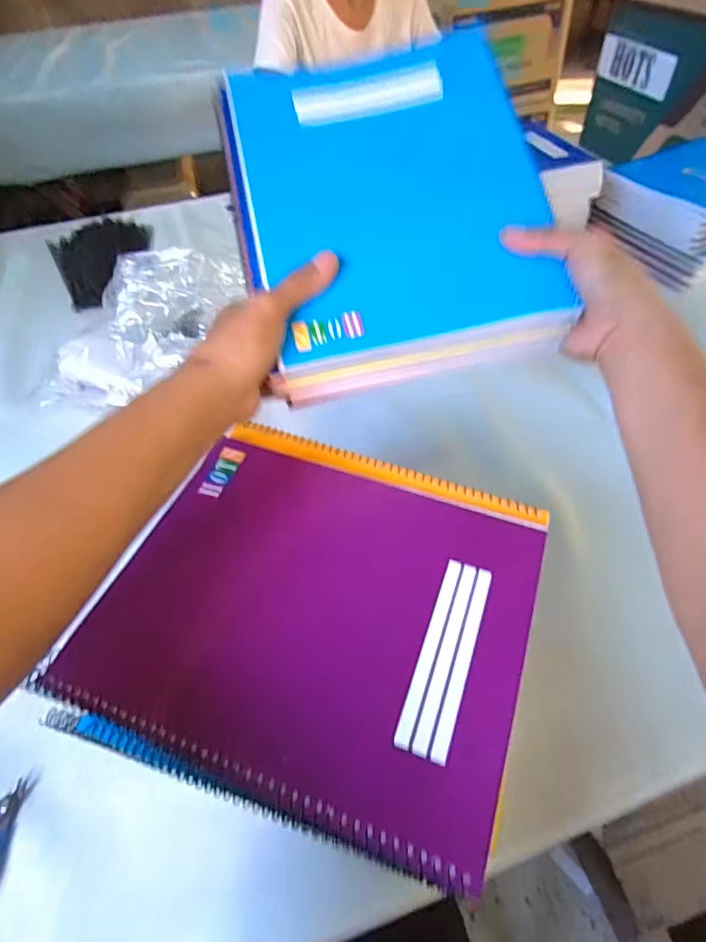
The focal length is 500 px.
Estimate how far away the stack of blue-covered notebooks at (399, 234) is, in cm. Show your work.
Opposite edges: (350, 62), (426, 374)
Actual span ≈ 23.7 cm
Span in the image = √((426 − 350)² + (374 − 62)²) = 321 px
Depth = focal length × actual span / span in the image = 500 × 23.7 / 321 = 36.9 cm
